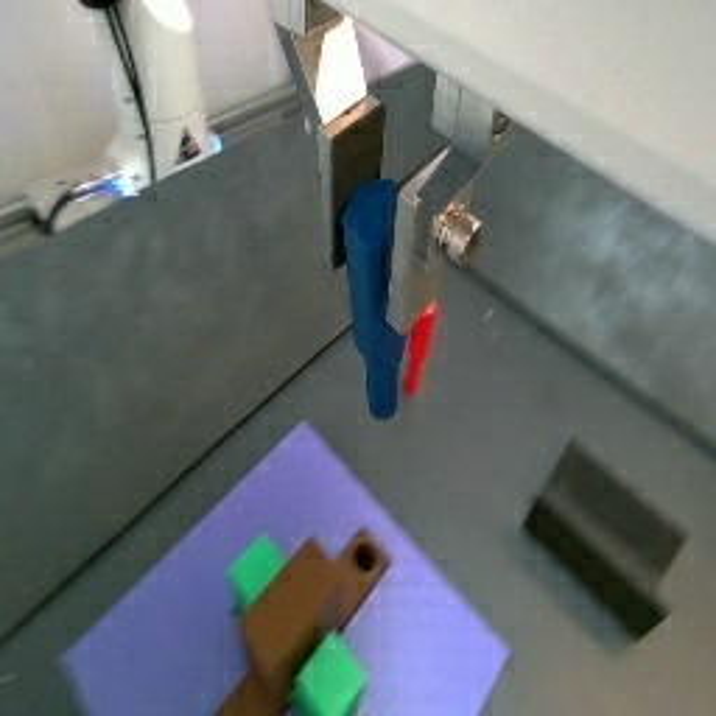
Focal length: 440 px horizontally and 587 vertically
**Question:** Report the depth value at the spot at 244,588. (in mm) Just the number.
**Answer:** 285

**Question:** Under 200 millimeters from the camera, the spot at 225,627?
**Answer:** No.

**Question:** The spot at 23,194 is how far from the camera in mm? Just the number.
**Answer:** 771

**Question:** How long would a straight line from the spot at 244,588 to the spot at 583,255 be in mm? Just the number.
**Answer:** 534

